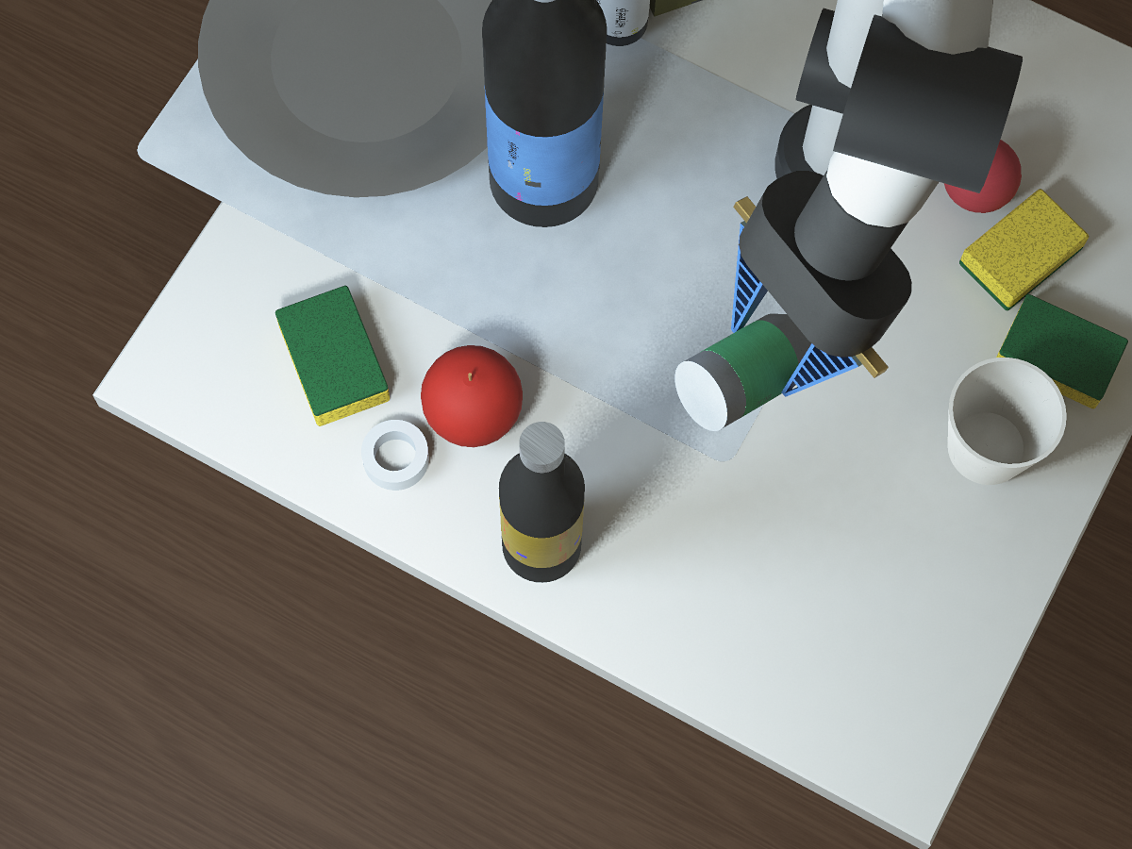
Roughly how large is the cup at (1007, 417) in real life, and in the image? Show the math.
Real size ~ 9.2 cm
Endpoints: (1005, 481), (1009, 357)
Apparent size = sqrt((1009 - 1005)**2 + (481 - 357)**2) = 124 px
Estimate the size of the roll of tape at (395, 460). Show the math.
Real size ~ 5.4 cm
Endpoints: (395, 420), (395, 490)
Apparent size = 490 - 420 = 70 px
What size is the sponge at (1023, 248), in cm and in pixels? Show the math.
Real size ~ 9.0 cm
Endpoints: (980, 285), (1066, 213)
Apparent size = sqrt((1066 - 980)**2 + (285 - 213)**2) = 112 px
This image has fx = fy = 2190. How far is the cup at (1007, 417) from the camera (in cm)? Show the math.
Distance = focal length * real size / apparent size = 2190 * 9.2 / 124 = 162.5 cm
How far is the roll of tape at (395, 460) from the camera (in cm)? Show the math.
Distance = focal length * real size / apparent size = 2190 * 5.4 / 70 = 168.9 cm
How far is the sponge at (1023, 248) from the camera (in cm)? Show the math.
Distance = focal length * real size / apparent size = 2190 * 9.0 / 112 = 176.0 cm
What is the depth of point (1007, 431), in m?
1.688
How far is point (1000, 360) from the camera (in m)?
1.627
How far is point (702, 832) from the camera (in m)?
2.321
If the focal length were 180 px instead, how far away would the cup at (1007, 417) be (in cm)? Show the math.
Distance = focal length * real size / apparent size = 180 * 9.2 / 124 = 13.4 cm
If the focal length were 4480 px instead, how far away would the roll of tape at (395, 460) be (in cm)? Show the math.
Distance = focal length * real size / apparent size = 4480 * 5.4 / 70 = 345.6 cm
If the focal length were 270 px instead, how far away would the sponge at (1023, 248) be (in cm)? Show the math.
Distance = focal length * real size / apparent size = 270 * 9.0 / 112 = 21.7 cm
